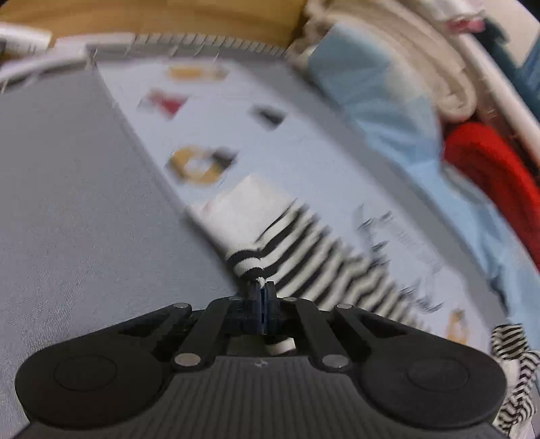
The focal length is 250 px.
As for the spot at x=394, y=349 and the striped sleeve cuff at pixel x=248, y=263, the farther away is the striped sleeve cuff at pixel x=248, y=263.
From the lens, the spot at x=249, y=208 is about 23.9 centimetres away.
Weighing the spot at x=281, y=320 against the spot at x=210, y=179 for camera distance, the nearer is the spot at x=281, y=320.
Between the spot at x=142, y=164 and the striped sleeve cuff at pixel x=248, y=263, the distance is 14.7 centimetres.
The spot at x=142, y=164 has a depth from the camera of 22.7 centimetres.
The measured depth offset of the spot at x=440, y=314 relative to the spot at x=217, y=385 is 22.3 centimetres.
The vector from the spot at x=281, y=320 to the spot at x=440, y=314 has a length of 30.9 centimetres.
